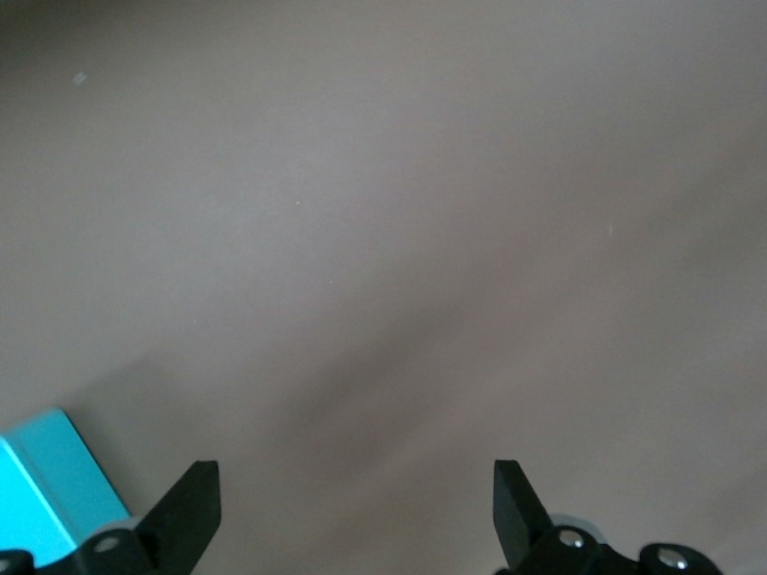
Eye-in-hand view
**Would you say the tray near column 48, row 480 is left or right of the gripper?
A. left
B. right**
A.

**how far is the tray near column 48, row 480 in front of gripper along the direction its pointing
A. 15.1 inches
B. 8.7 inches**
B.

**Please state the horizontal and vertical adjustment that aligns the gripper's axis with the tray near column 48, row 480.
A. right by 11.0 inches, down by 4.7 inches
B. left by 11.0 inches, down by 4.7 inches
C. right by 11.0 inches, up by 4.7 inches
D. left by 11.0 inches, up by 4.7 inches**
B.

